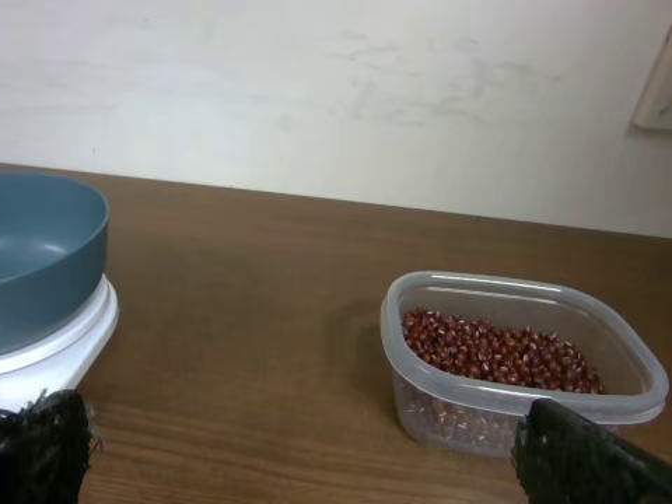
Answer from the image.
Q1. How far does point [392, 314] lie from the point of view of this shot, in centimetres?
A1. 28.9 cm.

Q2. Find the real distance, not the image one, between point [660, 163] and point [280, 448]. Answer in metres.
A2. 0.584 m.

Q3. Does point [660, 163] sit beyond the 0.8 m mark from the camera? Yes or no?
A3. No.

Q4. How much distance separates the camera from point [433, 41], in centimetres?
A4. 53.0 cm.

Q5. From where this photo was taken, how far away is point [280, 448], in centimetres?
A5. 28.1 cm.

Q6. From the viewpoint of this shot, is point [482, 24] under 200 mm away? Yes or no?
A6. No.

